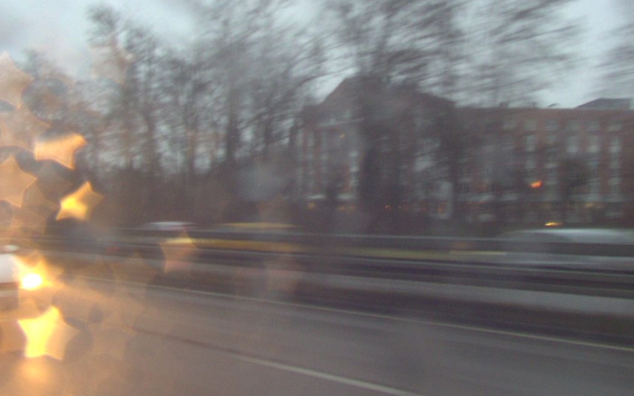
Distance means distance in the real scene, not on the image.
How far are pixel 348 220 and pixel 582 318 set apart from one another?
86.1 ft

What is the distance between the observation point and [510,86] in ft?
115

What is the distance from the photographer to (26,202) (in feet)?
215

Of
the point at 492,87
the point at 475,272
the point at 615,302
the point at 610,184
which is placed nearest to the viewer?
the point at 615,302

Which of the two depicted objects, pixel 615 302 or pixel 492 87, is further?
pixel 492 87

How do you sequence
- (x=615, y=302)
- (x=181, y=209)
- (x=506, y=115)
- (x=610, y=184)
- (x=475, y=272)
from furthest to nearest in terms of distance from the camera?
(x=181, y=209)
(x=506, y=115)
(x=610, y=184)
(x=475, y=272)
(x=615, y=302)

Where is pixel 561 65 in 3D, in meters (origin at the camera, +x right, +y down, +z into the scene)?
(12.41, -6.52, 32.93)

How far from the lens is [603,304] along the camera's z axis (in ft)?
30.2

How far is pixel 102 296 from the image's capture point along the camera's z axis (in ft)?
38.5

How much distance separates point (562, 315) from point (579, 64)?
85.5ft

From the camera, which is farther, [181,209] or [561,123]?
[181,209]

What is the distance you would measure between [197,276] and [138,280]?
139 centimetres

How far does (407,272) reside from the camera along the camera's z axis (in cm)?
1083

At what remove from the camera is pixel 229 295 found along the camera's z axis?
12.4 meters

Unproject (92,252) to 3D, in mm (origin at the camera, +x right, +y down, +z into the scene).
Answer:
(-6196, 1463, 17559)

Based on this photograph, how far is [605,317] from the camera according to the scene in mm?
9309

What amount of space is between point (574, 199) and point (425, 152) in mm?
8330

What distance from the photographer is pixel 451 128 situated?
35.9 m

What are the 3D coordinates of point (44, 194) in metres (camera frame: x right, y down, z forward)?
(-28.88, -0.34, 67.40)

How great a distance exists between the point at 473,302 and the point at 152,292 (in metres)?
6.14

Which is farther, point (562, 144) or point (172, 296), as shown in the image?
point (562, 144)

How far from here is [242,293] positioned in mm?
12870

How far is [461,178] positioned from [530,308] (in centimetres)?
2647
